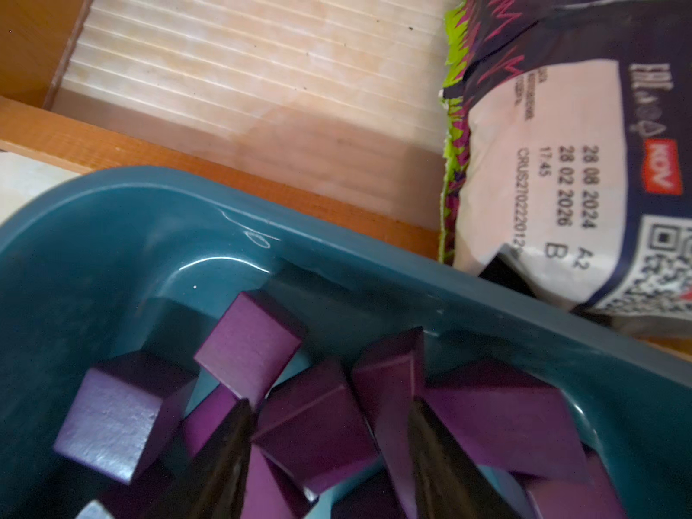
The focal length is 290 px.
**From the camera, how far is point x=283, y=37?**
About 15cm from the camera.

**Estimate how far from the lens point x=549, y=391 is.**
I'd say 10cm.

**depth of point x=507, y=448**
Close to 10cm.

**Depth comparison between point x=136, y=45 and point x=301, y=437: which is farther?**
Point x=136, y=45, I'd say.

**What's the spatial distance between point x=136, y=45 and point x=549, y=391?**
Best guess: 23cm.

